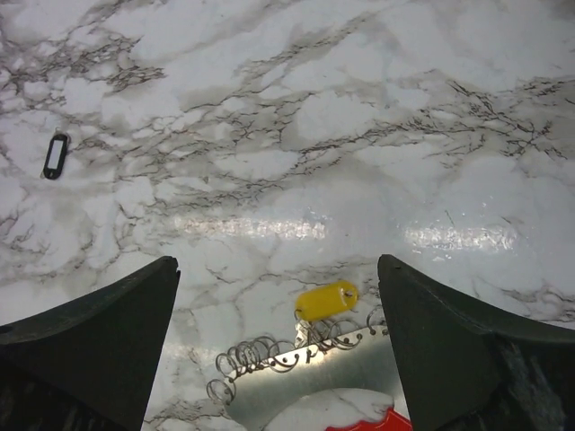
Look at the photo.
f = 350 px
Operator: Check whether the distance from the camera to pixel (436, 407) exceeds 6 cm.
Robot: Yes
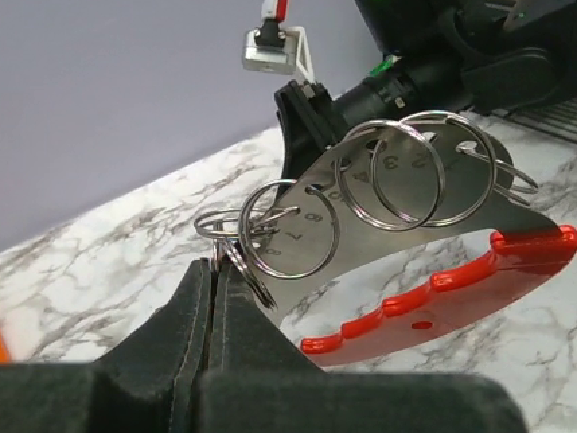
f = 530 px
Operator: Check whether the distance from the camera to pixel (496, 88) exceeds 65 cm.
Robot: No
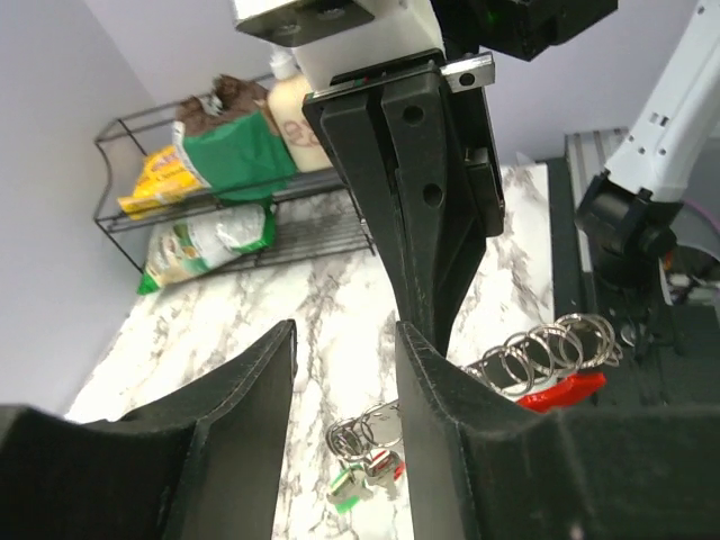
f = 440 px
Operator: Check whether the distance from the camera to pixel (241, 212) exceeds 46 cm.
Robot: Yes
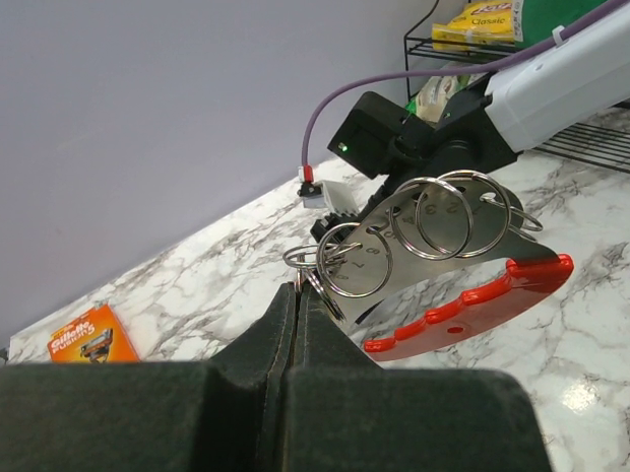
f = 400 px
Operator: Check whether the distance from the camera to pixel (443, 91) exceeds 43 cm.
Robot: Yes
